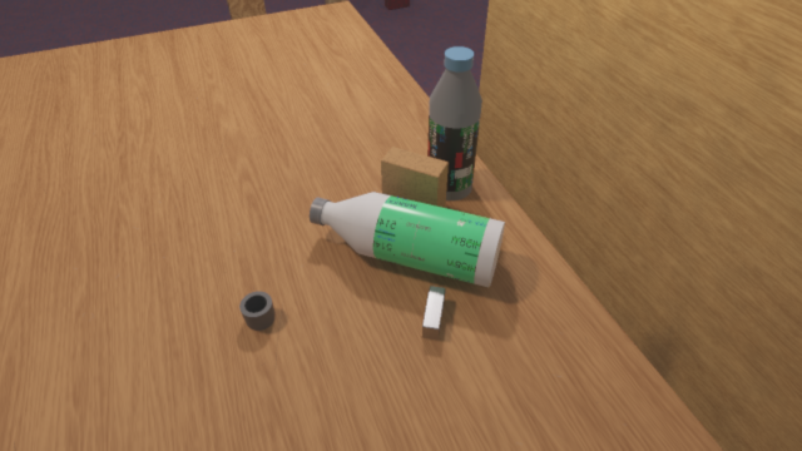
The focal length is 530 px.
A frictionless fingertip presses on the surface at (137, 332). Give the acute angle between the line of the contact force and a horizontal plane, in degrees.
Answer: 90
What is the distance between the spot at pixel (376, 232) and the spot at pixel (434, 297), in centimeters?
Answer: 9
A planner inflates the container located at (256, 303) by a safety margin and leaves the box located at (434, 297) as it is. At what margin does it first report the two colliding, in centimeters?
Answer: 15
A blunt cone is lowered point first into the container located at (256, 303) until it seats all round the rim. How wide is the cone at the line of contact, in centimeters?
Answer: 2
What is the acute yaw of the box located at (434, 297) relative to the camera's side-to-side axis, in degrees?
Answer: 79
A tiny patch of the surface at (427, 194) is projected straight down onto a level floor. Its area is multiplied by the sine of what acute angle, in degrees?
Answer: 0
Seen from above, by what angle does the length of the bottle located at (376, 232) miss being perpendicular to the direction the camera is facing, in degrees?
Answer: 19
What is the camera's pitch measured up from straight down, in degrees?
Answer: 45
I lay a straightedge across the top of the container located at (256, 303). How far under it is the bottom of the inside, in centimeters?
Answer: 2
